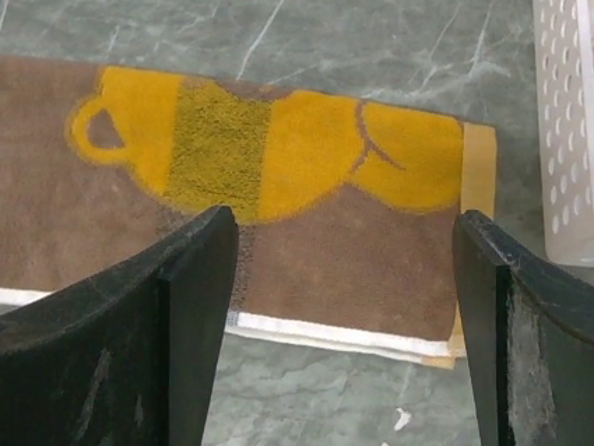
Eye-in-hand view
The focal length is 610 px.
1. Which half of the photo should I crop off to keep the part of the white basket at x=562, y=95, right or left?
left
2. Which side edge, right or left, could the white basket at x=562, y=95 reach with the shorter sideways trip?
right
